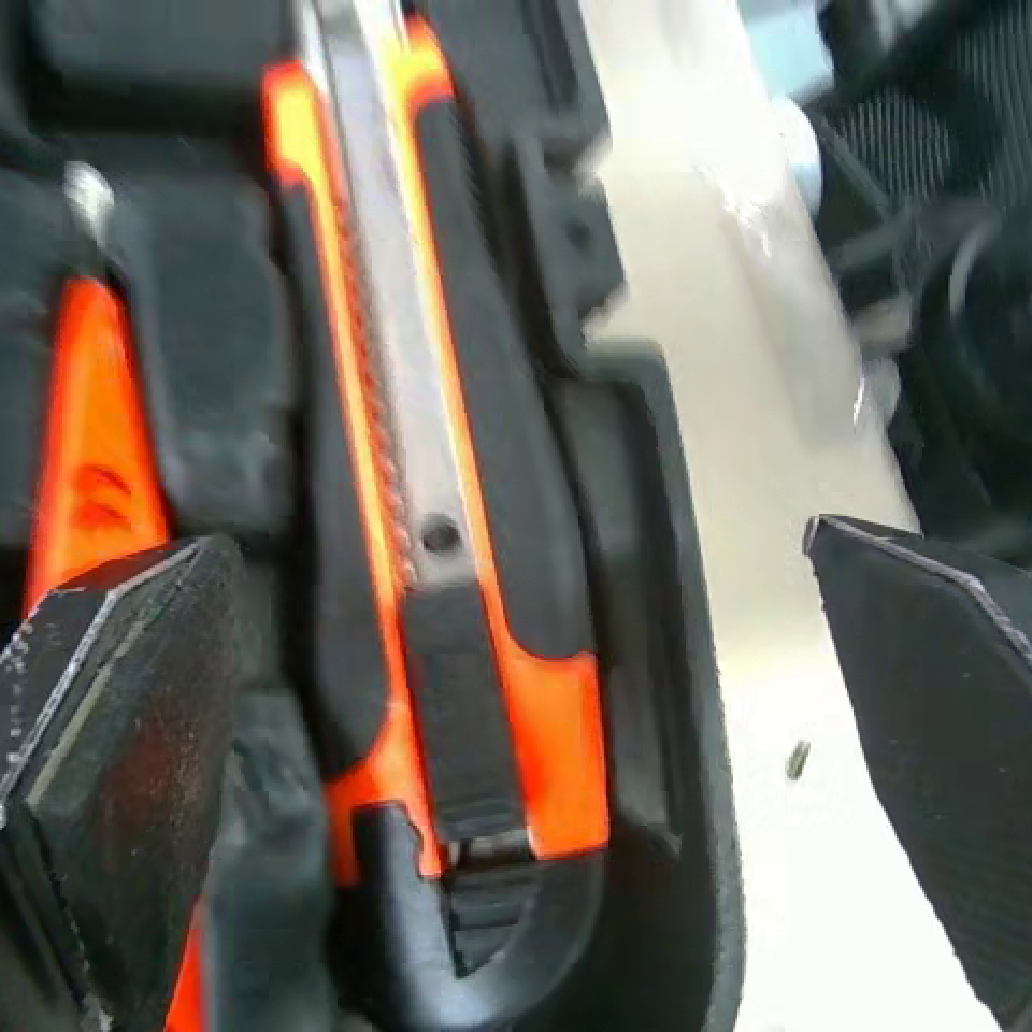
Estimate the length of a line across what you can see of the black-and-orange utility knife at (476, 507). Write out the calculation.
Real size ≈ 3.6 cm
Opposite edges: (315, 521), (572, 500)
Apparent size = √((572 - 315)² + (521 - 500)²) = 258 px
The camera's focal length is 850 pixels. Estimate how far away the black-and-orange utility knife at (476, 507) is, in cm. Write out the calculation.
Depth = focal length · real size / apparent size = 850 · 3.6 / 258 = 11.9 cm
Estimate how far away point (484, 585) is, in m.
0.113
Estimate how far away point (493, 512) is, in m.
0.116
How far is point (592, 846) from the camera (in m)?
0.109
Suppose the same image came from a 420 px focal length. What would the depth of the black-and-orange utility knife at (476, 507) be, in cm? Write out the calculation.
Depth = focal length · real size / apparent size = 420 · 3.6 / 258 = 5.9 cm
